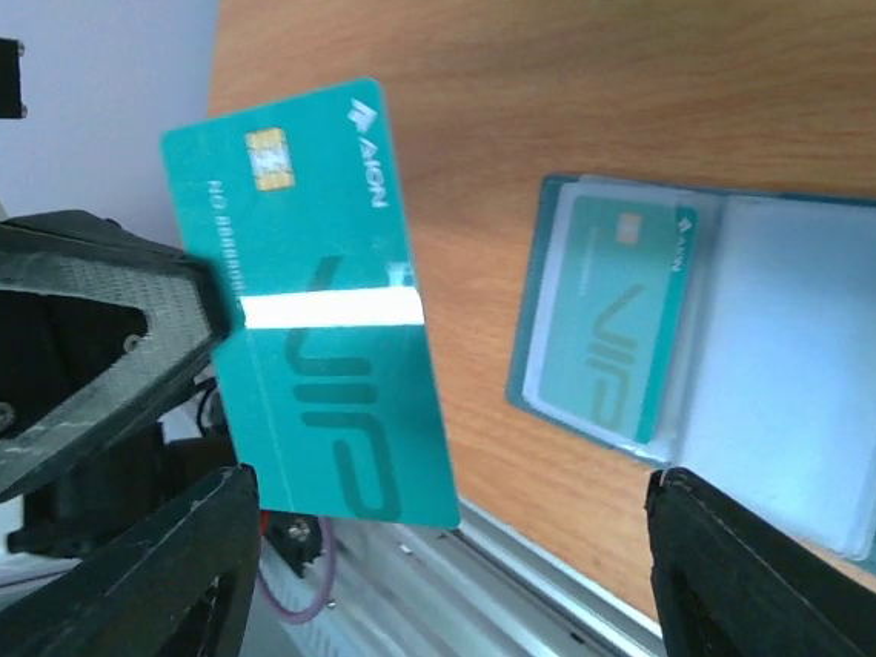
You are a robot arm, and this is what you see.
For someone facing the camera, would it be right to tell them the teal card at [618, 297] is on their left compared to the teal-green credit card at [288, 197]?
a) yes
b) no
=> a)
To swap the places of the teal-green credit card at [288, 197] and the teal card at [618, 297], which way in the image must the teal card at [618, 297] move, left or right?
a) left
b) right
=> a)
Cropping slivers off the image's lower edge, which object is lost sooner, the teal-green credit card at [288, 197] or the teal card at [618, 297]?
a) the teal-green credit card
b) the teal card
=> b)
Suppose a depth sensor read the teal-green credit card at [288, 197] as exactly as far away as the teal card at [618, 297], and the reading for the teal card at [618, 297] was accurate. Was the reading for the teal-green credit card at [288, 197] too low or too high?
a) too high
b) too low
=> a)
